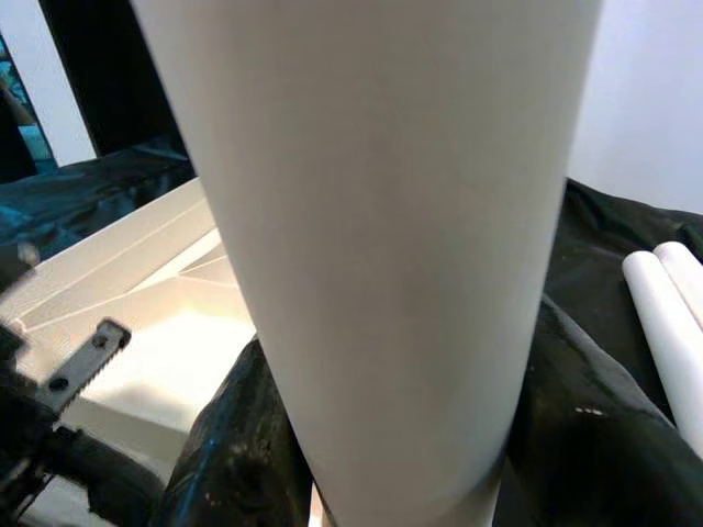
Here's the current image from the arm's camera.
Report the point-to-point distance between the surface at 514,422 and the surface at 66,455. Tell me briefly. 162mm or so.
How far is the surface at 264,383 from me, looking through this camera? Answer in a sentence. Its depth is about 64mm.
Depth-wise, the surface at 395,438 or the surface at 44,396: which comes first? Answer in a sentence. The surface at 395,438 sits closer.
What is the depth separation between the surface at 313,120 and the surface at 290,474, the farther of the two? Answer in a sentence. The surface at 290,474 is 20mm farther back.
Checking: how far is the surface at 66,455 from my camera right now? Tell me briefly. Estimated at 156mm.
